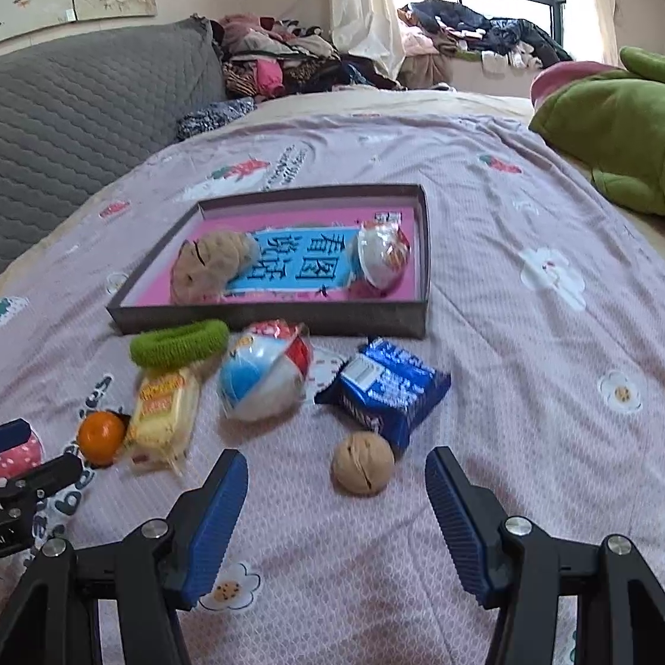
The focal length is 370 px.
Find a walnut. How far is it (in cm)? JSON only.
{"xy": [364, 463], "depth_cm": 18.1}
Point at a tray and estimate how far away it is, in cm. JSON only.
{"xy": [337, 319], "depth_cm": 27.2}
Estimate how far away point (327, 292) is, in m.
0.316
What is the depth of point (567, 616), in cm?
12.3
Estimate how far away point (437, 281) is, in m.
0.313
